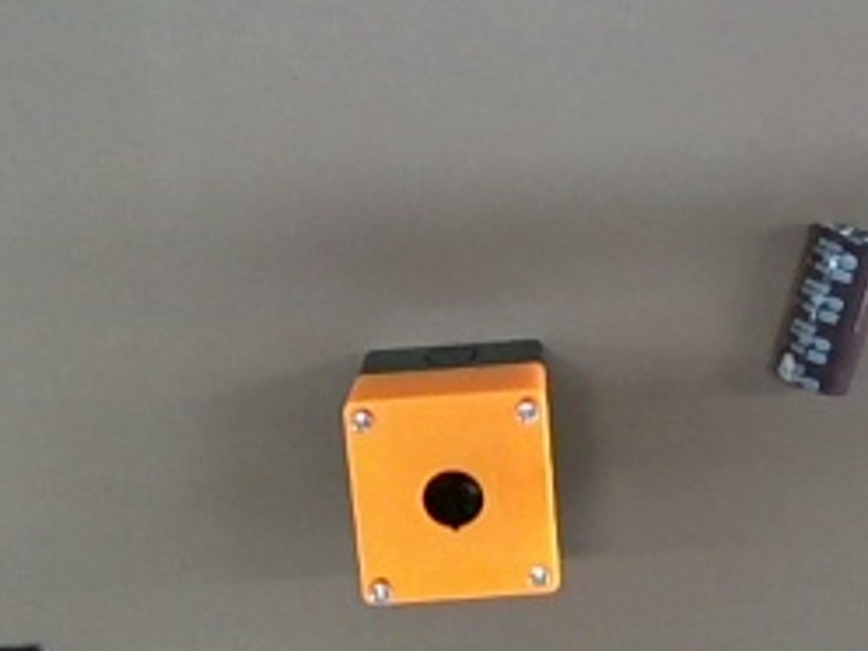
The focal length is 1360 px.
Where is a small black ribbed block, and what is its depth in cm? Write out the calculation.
Location: (834, 306)
Opposite edges: (807, 388), (852, 230)
Size in pixels = √((852 - 807)² + (388 - 230)²) = 164 px
Real size ≈ 6.2 cm
Distance from the camera = focal length · real size / size in pixels = 1360 · 6.2 / 164 = 51.4 cm
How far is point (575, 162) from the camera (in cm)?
52.3
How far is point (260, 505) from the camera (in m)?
0.549
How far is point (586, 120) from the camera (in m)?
0.520
